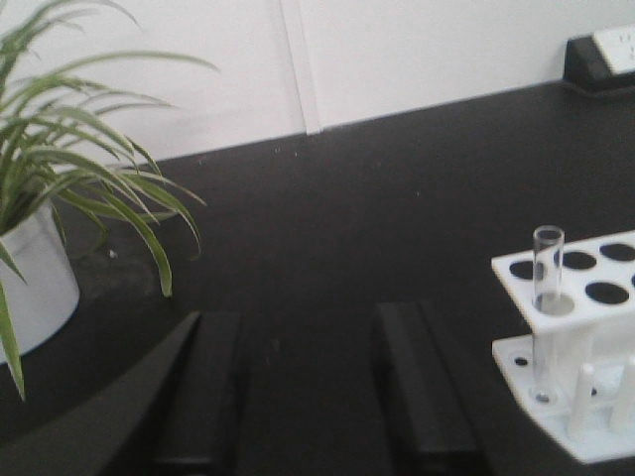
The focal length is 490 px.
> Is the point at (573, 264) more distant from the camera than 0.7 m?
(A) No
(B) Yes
A
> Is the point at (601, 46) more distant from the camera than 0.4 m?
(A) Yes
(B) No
A
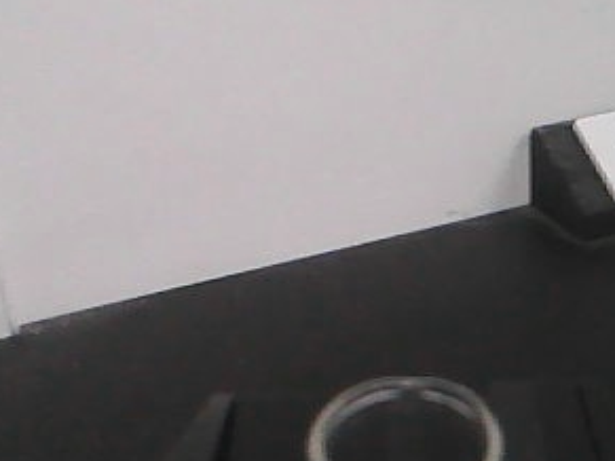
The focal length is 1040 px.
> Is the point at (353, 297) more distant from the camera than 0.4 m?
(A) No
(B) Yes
B
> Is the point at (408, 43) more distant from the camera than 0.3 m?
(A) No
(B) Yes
B
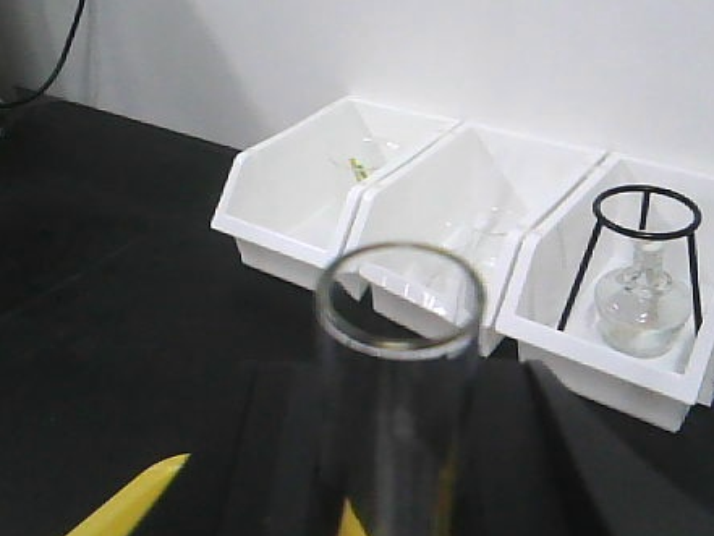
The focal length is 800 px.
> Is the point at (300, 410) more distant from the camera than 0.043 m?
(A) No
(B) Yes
B
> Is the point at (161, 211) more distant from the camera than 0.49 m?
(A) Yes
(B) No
A
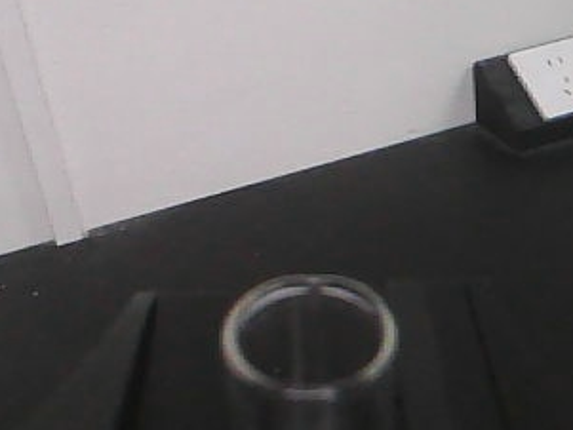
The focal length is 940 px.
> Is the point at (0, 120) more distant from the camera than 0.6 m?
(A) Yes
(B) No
A
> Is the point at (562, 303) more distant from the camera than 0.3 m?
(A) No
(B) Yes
B
